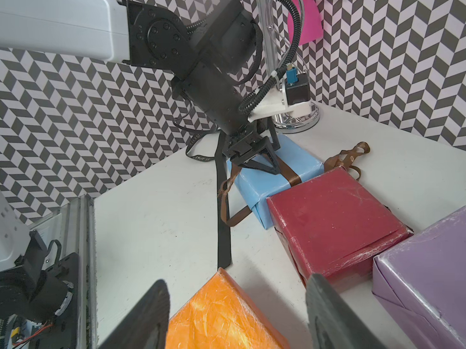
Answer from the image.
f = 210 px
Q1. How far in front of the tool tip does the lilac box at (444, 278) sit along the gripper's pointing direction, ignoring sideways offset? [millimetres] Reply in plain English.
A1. Approx. 82 mm.

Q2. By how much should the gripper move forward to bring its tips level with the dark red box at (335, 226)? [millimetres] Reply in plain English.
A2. Around 157 mm forward.

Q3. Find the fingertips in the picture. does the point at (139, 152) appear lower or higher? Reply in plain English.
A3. The point at (139, 152) is higher in the picture.

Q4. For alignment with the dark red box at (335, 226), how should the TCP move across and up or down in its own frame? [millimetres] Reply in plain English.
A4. The alignment correction needed for the dark red box at (335, 226) in the gripper frame is 143 mm to the right and 104 mm down.

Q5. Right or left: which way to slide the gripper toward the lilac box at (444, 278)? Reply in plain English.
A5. Right, no doubt.

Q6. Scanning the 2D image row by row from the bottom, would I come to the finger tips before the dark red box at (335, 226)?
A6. Yes.

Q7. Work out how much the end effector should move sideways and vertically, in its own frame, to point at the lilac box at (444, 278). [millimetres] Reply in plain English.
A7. To center the lilac box at (444, 278) on the tool axis, the gripper moves 215 mm to the right and 100 mm down.

